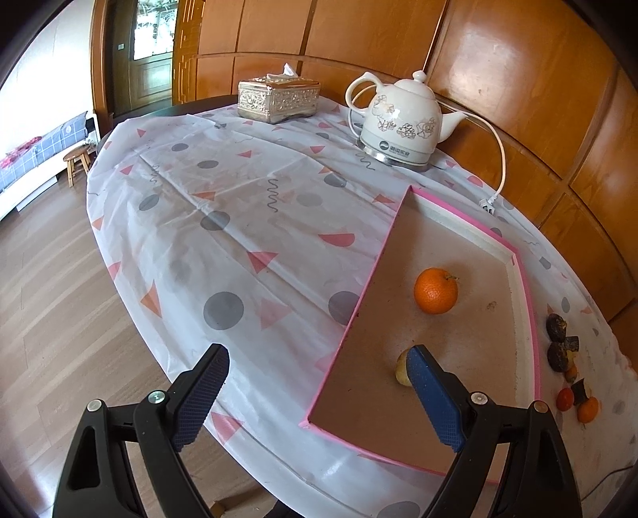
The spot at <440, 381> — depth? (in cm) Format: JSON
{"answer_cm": 7.9}

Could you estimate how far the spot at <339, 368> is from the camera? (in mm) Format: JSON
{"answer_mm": 158}

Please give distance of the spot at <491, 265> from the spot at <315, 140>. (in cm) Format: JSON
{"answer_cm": 35.7}

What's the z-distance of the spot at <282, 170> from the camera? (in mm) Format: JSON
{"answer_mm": 315}

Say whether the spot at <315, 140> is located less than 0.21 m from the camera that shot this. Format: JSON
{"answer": false}

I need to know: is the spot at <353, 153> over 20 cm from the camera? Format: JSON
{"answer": true}

